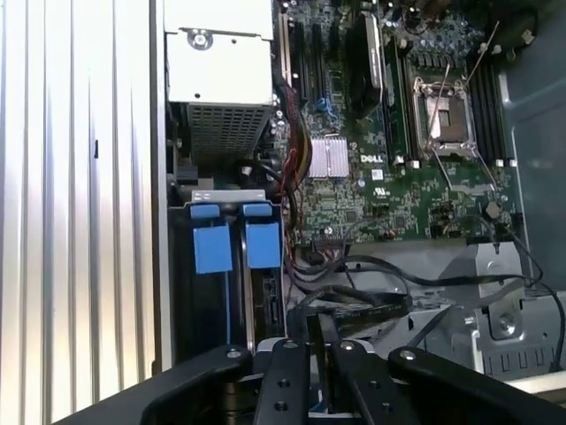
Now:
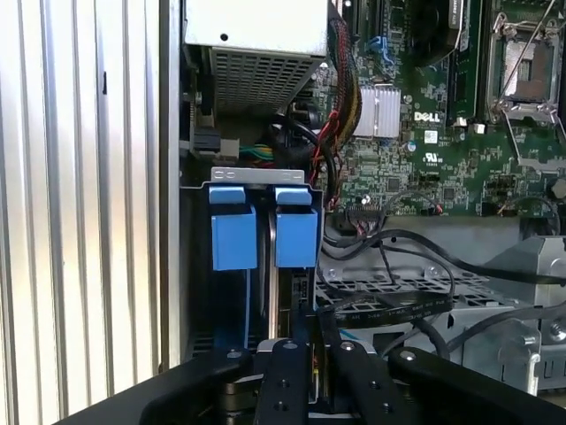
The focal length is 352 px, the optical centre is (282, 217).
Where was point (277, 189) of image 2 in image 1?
[244, 206]
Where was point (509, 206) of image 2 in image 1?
[452, 227]
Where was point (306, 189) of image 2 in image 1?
[267, 204]
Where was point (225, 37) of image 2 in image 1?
[198, 96]
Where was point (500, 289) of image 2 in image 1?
[453, 297]
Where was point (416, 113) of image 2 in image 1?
[362, 156]
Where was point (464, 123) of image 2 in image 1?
[402, 160]
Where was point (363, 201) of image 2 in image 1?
[326, 231]
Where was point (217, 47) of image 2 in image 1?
[193, 103]
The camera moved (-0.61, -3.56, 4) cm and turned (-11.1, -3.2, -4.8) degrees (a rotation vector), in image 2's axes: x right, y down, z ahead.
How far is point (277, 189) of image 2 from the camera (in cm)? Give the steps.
Match in image 1: (244, 206)
Lens distortion: small
Without the rotation = (244, 206) rotated by (11.1, 3.2, 4.8) degrees = (267, 134)
Shift in y = 134 - 189 = -55 px
Pixels from centre = 134 - 217 = -83 px
Depth = (focal length · move down - pixels from centre · move ahead) / shift = (352 · (-3.56) - (-83) · 4) / (-55) = (-1253.12 - (-332)) / (-55) = -921.12 / (-55) = 16.7 cm
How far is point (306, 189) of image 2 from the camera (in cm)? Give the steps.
Match in image 1: (267, 204)
Lens distortion: small
Without the rotation = (267, 204) rotated by (11.1, 3.2, 4.8) degrees = (291, 134)
Shift in y = 134 - 189 = -55 px
Pixels from centre = 134 - 217 = -83 px
Depth = (focal length · move down - pixels from centre · move ahead) / shift = (352 · (-3.56) - (-83) · 4) / (-55) = (-1253.12 - (-332)) / (-55) = -921.12 / (-55) = 16.7 cm
